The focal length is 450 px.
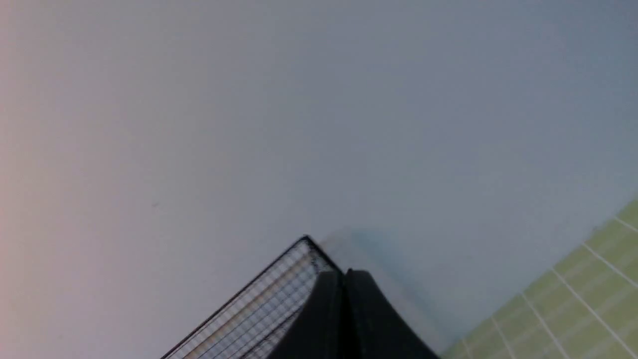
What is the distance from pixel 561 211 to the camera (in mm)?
541

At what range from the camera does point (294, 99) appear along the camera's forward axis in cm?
49.0

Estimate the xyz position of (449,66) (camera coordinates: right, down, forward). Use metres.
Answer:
(0.129, -0.130, 0.485)

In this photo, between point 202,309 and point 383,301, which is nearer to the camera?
point 383,301

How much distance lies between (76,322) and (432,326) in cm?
44.4

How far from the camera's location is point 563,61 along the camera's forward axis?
1.615ft

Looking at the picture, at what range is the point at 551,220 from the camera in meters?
0.544

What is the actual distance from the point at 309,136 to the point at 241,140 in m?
0.075

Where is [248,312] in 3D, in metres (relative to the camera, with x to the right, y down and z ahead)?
(-0.100, 0.157, 0.569)

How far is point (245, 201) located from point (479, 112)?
28.2 centimetres

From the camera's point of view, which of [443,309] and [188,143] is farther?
[443,309]

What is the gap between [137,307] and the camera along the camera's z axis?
0.558m

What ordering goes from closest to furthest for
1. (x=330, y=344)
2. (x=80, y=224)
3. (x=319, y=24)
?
(x=330, y=344)
(x=319, y=24)
(x=80, y=224)

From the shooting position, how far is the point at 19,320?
0.561 metres

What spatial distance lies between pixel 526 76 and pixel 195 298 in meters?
0.461

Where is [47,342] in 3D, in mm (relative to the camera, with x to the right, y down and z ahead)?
(-354, 195, 571)

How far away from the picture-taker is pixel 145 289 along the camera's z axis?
1.808 ft

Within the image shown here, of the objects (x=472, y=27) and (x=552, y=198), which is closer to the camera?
(x=472, y=27)

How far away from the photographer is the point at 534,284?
1.879 feet

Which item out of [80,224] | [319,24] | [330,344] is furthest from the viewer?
[80,224]

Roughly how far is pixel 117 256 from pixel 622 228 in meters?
0.591

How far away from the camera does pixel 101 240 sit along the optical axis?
20.89 inches

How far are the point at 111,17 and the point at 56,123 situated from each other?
131mm
